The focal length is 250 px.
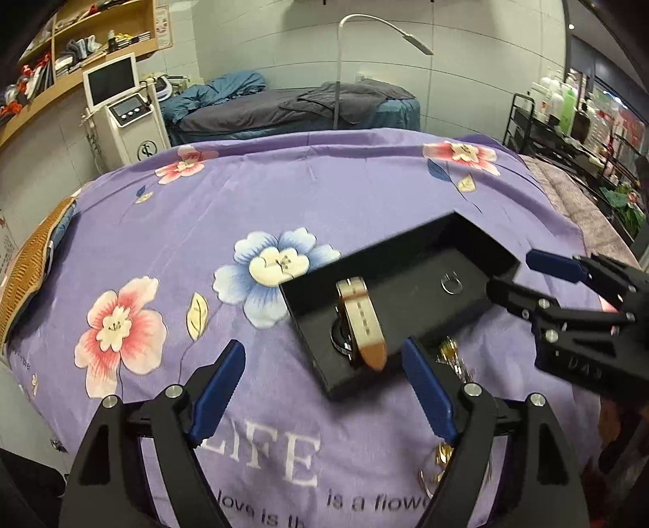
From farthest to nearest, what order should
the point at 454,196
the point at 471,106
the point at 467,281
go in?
the point at 471,106 > the point at 454,196 > the point at 467,281

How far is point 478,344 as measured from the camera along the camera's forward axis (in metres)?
0.173

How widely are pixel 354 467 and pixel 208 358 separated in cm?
14.6

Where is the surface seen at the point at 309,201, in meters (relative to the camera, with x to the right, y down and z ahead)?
(-0.021, -0.104, 0.343)

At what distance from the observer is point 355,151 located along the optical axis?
422mm

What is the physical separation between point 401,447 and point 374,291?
0.138m

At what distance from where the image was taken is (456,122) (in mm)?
1043

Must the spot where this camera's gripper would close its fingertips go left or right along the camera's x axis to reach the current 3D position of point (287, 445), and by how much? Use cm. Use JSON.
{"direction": "left", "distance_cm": 2.5}

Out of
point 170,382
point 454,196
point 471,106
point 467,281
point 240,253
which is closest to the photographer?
point 170,382

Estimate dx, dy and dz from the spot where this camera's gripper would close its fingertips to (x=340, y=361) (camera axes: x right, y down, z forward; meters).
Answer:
(0.013, 0.033, 0.055)

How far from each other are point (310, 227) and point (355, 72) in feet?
4.791

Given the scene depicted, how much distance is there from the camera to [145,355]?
186 millimetres

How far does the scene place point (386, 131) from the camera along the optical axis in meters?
0.466

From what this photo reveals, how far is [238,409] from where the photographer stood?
0.158m

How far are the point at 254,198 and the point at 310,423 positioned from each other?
1.056ft

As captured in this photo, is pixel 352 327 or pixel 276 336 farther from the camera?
pixel 276 336

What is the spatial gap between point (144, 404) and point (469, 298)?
0.822 ft

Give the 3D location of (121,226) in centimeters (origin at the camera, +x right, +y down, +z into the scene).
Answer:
(-38.5, -9.3, 35.1)

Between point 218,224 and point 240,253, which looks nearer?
point 240,253

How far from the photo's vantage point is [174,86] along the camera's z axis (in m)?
1.499

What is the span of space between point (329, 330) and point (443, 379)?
0.432 ft

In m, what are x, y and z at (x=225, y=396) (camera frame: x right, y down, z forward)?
(-0.040, 0.050, 0.088)

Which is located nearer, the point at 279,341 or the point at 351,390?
the point at 351,390

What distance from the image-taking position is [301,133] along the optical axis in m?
0.466

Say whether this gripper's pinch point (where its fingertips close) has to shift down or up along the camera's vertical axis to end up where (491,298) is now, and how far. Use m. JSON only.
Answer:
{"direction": "up", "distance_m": 0.019}

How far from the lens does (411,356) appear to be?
0.336ft

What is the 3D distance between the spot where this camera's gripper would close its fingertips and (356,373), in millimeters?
31
